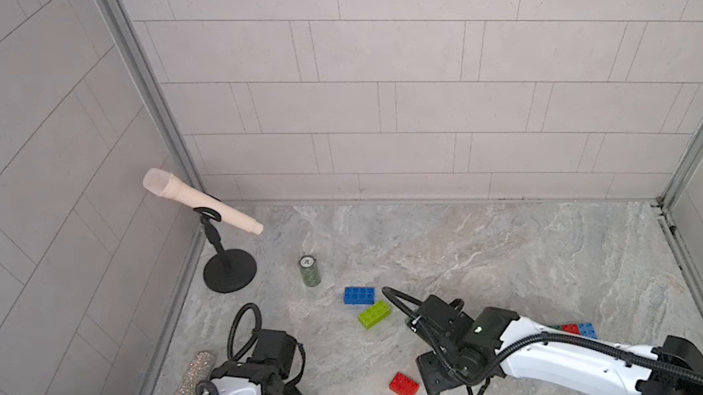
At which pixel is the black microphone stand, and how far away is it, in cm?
(230, 271), 105.7 cm
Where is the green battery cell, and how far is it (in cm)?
(308, 265), 101.1 cm
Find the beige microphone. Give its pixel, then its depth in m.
(163, 182), 0.843 m
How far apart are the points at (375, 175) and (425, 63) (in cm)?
31.4
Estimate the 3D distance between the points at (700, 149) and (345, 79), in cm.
79.5
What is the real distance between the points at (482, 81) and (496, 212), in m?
0.33
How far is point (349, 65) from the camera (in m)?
0.97
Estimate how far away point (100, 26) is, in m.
0.86
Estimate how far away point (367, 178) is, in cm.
119.7
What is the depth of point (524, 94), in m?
1.03
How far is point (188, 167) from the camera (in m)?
1.13
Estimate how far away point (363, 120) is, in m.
1.07
